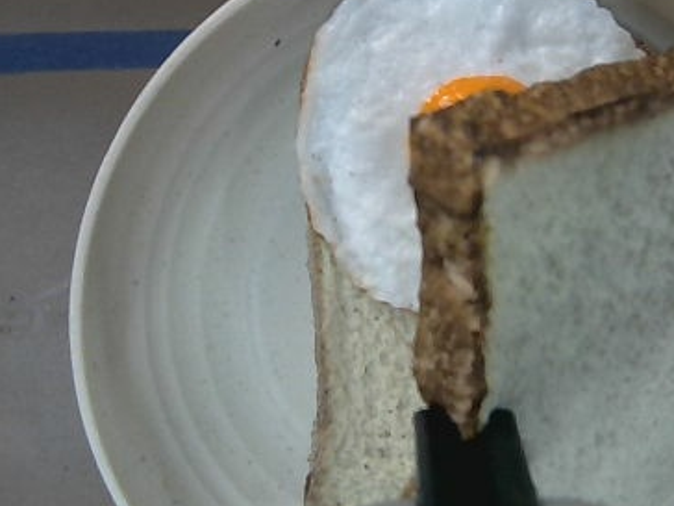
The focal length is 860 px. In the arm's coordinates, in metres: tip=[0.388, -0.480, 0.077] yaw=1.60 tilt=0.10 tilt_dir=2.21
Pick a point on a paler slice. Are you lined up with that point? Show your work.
Paler slice: at (350, 434)
Where the gripper would land: (429, 374)
Gap right in the picture ≈ -0.020 m
Gap up in the picture ≈ -0.014 m
Picture right, in the arm's axes = (cos(yaw), sin(yaw)) = (cos(1.60), sin(1.60)) = (-0.029, 1.000)
Picture up, in the arm's axes = (-sin(yaw), cos(yaw)) = (-1.000, -0.029)
Move = gap right * picture right + gap up * picture up = -0.020 * (-0.029, 1.000) + (-0.014) * (-1.000, -0.029) = (0.015, -0.020) m
Target = tip + move = (0.388, -0.480) + (0.015, -0.020) = (0.403, -0.500) m
Length of the move = sqrt(0.015^2 + (-0.020)^2) = 0.025 m
Lined up (within 0.02 m)? 0.025 >= 0.02, so no
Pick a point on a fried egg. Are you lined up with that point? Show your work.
Fried egg: at (434, 60)
Where the gripper would land: (429, 374)
Gap right in the picture ≈ 0.000 m
Gap up in the picture ≈ 0.080 m
Picture right, in the arm's axes = (cos(yaw), sin(yaw)) = (cos(1.60), sin(1.60)) = (-0.029, 1.000)
Picture up, in the arm's axes = (-sin(yaw), cos(yaw)) = (-1.000, -0.029)
Move = gap right * picture right + gap up * picture up = 0.000 * (-0.029, 1.000) + 0.080 * (-1.000, -0.029) = (-0.080, -0.002) m
Target = tip + move = (0.388, -0.480) + (-0.080, -0.002) = (0.308, -0.482) m
Length of the move = sqrt((-0.080)^2 + (-0.002)^2) = 0.080 m
Lined up (within 0.02 m)? 0.080 >= 0.02, so no
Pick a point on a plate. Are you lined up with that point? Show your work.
Plate: at (158, 323)
Where the gripper would land: (429, 374)
Gap right in the picture ≈ -0.070 m
Gap up in the picture ≈ 0.015 m
Picture right, in the arm's axes = (cos(yaw), sin(yaw)) = (cos(1.60), sin(1.60)) = (-0.029, 1.000)
Picture up, in the arm's axes = (-sin(yaw), cos(yaw)) = (-1.000, -0.029)
Move = gap right * picture right + gap up * picture up = -0.070 * (-0.029, 1.000) + 0.015 * (-1.000, -0.029) = (-0.013, -0.070) m
Target = tip + move = (0.388, -0.480) + (-0.013, -0.070) = (0.375, -0.550) m
Length of the move = sqrt((-0.013)^2 + (-0.070)^2) = 0.071 m
Lined up (within 0.02 m)? 0.071 >= 0.02, so no
